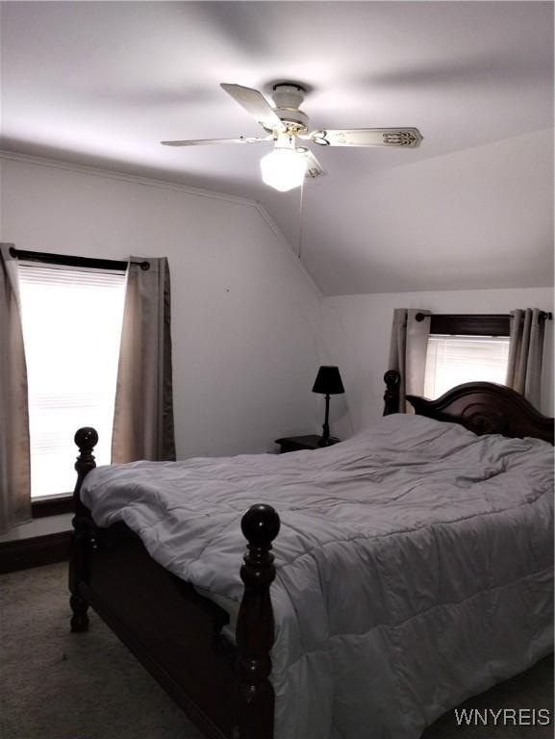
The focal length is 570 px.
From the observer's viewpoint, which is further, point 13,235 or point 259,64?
point 13,235

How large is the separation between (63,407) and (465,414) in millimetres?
2472

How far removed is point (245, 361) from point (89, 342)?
119 centimetres

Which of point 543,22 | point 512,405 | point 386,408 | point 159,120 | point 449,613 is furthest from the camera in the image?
point 386,408

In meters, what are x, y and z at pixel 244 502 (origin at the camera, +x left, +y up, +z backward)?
(0.13, -0.53, -2.27)

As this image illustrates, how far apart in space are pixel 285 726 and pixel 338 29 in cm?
202

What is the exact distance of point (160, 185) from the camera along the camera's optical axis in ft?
12.4

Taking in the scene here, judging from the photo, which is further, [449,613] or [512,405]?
[512,405]

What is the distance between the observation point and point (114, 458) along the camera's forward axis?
12.0 ft

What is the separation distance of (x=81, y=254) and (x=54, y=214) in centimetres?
28

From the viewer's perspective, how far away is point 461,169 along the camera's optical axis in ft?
9.59

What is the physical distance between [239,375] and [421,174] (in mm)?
1950

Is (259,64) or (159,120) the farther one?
(159,120)

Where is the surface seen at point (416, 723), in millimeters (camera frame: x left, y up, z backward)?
(-440, -1123, -1809)

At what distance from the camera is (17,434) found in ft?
10.7

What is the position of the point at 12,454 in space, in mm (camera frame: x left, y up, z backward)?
(1518, -488, -3266)

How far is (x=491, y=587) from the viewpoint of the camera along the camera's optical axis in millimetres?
2170

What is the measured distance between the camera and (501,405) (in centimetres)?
322

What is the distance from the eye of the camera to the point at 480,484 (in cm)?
272

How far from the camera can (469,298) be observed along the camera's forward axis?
143 inches

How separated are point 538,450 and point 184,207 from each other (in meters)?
2.70

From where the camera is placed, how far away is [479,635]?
209 centimetres

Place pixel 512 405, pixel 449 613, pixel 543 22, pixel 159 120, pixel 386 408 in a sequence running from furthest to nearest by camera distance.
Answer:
pixel 386 408 > pixel 512 405 > pixel 159 120 > pixel 449 613 > pixel 543 22
